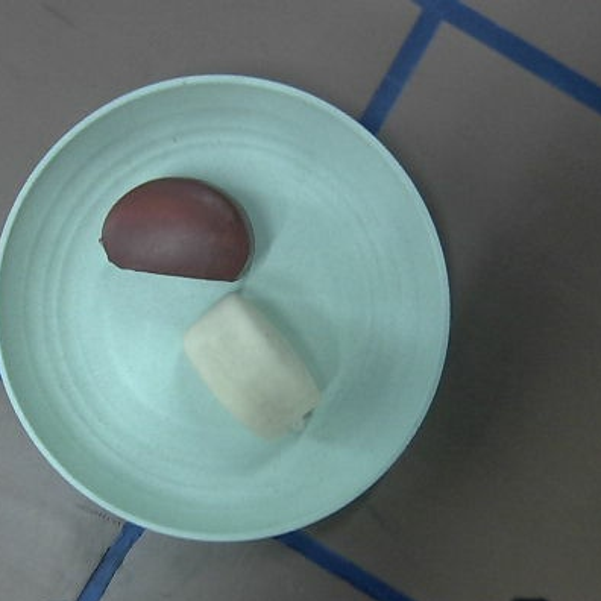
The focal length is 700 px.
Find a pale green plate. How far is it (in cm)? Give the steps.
Pixel: (113, 402)
Endpoints: (220, 76), (220, 539)
Size in the image = 539 - 76 = 463 px
Physical size: about 20.0 cm
Depth = focal length * physical size / size in the image = 700 * 20.0 / 463 = 30.2 cm
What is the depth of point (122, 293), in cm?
32.7
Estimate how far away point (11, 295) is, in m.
0.313
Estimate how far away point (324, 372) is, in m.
0.326
